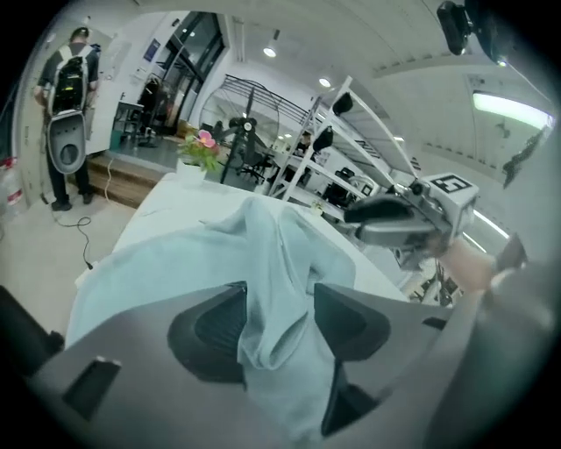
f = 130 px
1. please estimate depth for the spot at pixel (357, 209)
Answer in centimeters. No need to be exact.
17 centimeters
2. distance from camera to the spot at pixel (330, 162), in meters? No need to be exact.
5.29 meters
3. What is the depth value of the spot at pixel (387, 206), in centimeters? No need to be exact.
16 centimeters
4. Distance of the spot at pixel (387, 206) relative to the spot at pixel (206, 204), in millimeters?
368 millimeters
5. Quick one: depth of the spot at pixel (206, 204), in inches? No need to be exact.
12 inches
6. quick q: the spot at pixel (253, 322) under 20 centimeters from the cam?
yes
